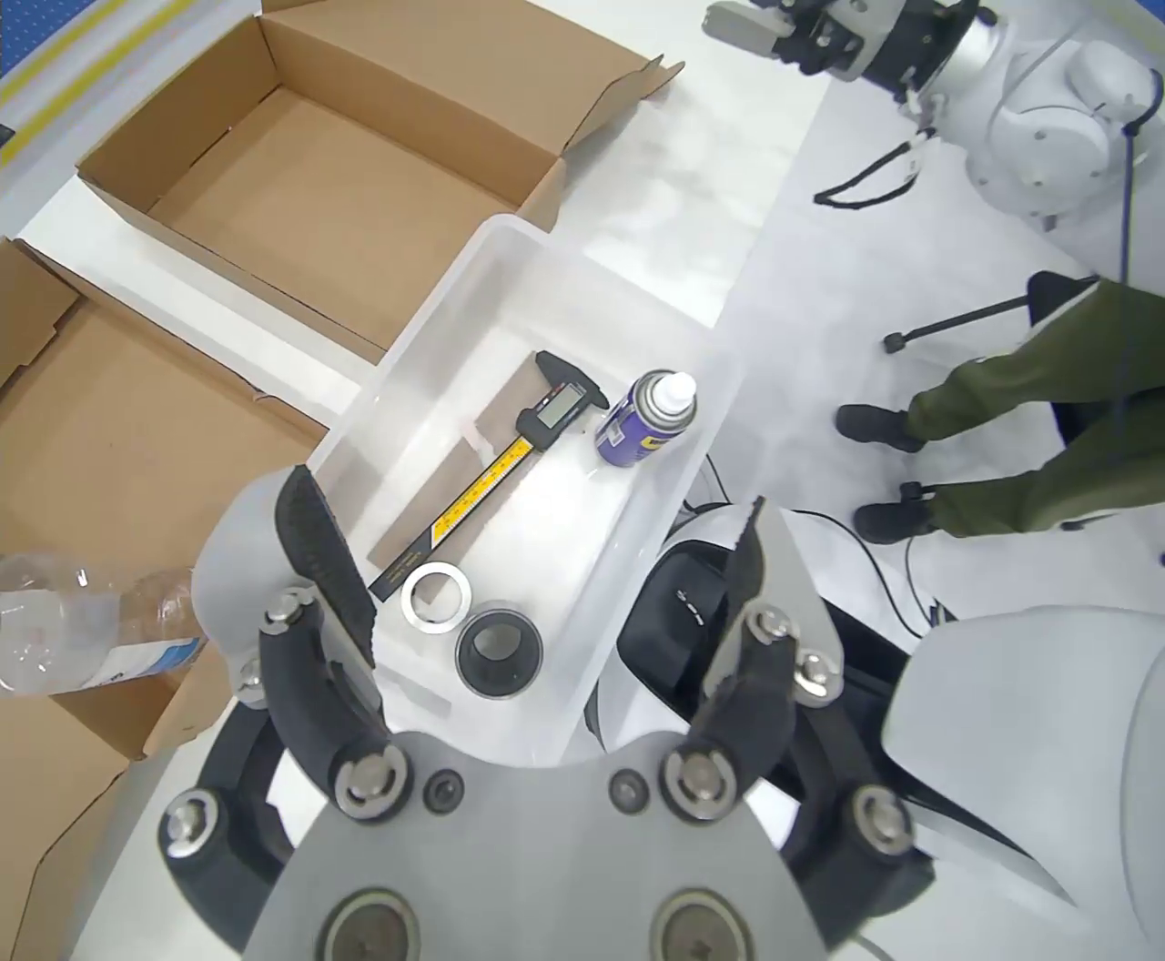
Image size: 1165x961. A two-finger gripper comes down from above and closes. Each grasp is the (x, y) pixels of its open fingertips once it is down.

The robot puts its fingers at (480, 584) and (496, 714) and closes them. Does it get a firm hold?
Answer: Yes

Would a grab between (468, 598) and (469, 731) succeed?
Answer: No

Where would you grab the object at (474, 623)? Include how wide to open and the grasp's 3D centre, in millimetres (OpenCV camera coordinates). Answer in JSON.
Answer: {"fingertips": [[496, 592], [496, 703]], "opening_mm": 68, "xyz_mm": [-36, 104, 281]}

